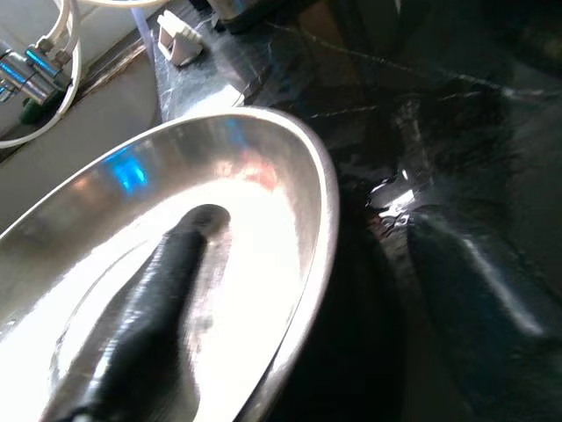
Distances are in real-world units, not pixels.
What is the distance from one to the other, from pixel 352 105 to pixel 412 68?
0.03m

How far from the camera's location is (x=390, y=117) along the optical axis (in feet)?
0.47

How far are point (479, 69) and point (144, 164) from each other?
0.530ft

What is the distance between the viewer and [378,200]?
0.408 ft

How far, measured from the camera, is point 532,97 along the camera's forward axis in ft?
0.38

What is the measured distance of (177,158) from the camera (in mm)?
181

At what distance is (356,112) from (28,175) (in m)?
0.50

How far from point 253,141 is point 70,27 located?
245 mm

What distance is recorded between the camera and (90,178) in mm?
194

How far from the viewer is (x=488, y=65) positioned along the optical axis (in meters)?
0.13

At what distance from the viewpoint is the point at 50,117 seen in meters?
0.43

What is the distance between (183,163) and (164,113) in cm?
10.3

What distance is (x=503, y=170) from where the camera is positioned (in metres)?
0.11

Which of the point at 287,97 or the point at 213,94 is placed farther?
the point at 213,94

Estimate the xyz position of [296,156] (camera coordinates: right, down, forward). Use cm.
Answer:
(0.7, -1.7, 12.3)

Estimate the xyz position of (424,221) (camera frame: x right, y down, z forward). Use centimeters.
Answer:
(3.7, 0.4, 8.8)

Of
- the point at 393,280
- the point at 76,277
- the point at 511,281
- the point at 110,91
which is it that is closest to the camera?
the point at 511,281

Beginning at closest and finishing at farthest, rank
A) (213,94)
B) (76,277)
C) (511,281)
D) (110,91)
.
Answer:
(511,281) < (76,277) < (213,94) < (110,91)

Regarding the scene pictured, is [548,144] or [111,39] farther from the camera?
[111,39]

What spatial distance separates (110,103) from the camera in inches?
17.47

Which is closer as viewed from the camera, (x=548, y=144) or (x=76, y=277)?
(x=548, y=144)

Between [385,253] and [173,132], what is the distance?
0.12 meters

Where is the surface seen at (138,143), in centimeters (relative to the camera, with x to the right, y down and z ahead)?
(-7.4, -3.3, 18.6)
